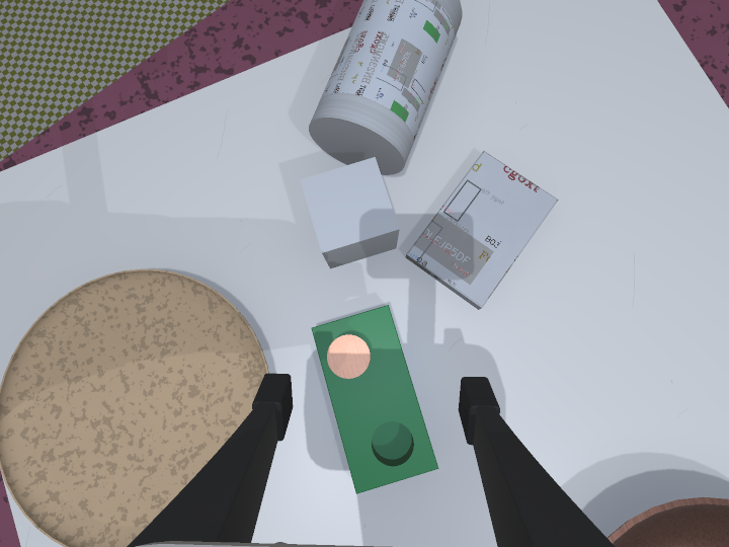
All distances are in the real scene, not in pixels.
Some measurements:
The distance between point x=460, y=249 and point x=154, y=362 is 19.2cm.
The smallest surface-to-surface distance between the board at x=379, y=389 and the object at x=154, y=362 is 3.0cm.
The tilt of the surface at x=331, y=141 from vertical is 0 degrees.
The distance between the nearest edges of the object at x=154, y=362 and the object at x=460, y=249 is 9.9cm.
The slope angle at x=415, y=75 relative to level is 42 degrees.
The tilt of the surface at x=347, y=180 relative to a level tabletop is 0 degrees.
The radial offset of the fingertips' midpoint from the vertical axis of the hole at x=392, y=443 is 3.4cm.
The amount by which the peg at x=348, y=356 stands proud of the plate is 1.3cm.
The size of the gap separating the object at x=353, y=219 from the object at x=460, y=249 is 0.8cm.
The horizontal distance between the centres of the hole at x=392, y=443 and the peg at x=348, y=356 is 5.1cm.
